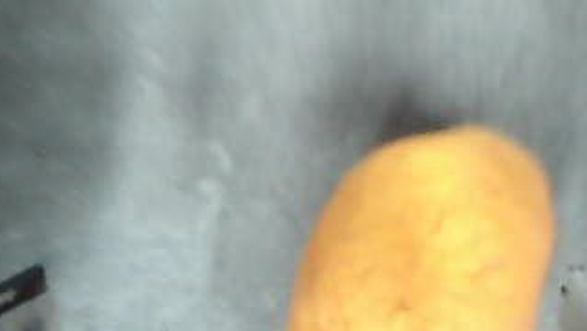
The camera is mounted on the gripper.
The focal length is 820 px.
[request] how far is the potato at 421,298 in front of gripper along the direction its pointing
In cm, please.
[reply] Roughly 4.1 cm.
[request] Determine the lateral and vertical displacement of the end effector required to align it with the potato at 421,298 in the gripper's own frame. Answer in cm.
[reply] It's 2.5 cm to the right and 2.9 cm down.
